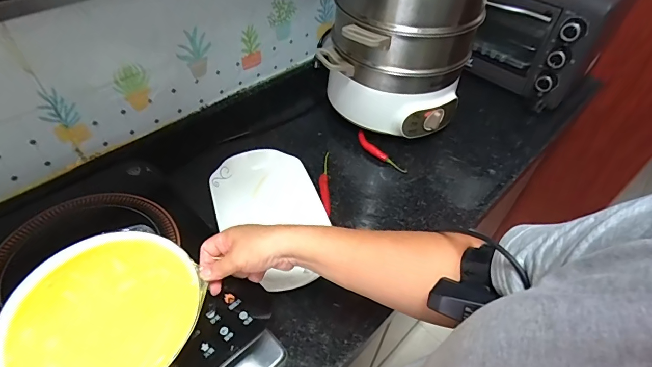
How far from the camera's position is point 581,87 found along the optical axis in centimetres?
101.1

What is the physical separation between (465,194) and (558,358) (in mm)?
578

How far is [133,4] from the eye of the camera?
0.586 meters

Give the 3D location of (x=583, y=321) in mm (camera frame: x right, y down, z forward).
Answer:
(128, 68, 189)

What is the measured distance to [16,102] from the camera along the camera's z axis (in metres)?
0.558

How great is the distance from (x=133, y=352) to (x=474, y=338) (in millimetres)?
338

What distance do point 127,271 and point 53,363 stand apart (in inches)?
4.22

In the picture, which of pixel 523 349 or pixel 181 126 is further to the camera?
pixel 181 126

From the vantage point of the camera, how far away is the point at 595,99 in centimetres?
103.1

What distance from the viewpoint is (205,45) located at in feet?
2.381

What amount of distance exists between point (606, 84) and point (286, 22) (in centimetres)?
83.9

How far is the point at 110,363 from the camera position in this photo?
15.06 inches

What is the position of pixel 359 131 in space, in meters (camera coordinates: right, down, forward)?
(0.074, -0.114, 0.835)

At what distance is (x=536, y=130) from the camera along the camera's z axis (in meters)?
0.872

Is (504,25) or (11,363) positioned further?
(504,25)

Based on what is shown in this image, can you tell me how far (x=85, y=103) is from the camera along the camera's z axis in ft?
2.063

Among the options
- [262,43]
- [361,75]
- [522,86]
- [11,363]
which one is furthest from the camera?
[522,86]

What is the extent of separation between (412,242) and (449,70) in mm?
445

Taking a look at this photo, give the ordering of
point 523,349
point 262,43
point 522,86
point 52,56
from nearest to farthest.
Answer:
point 523,349 < point 52,56 < point 262,43 < point 522,86

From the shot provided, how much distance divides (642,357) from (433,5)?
578 millimetres

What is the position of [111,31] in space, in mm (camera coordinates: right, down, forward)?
(-329, -233, 585)

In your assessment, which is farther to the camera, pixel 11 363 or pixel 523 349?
pixel 11 363

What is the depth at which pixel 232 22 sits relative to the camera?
0.737 m
